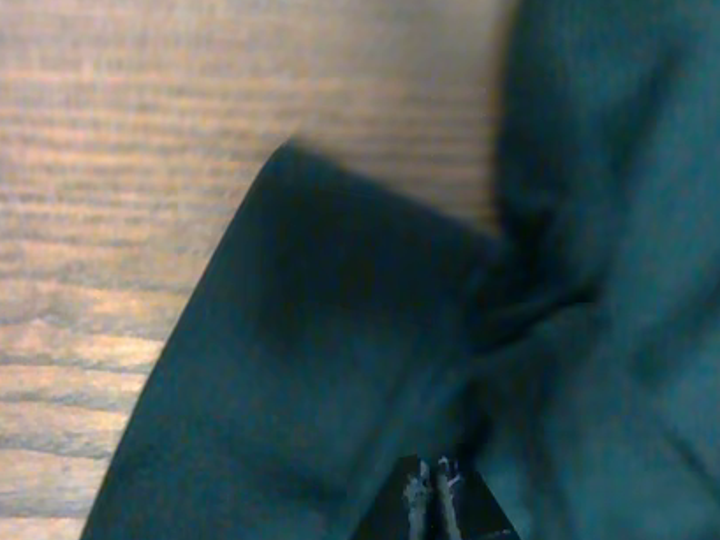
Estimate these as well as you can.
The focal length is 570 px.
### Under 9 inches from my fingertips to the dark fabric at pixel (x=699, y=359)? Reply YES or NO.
YES

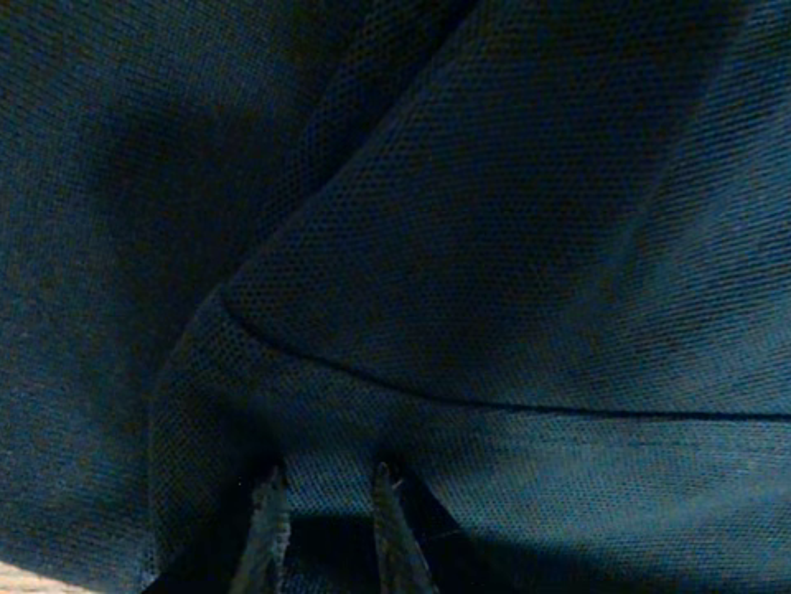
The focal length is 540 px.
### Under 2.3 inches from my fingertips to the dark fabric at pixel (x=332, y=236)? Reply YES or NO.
YES

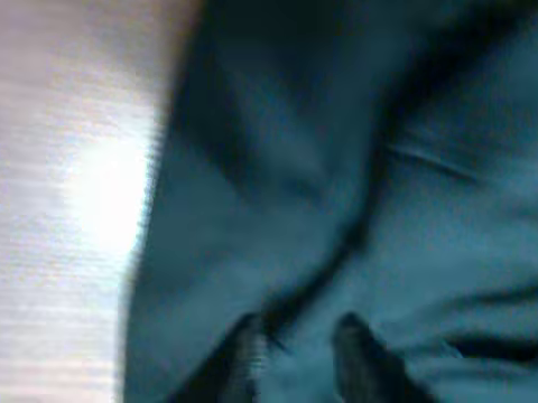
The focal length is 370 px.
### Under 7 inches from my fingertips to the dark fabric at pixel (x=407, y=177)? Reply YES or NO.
YES

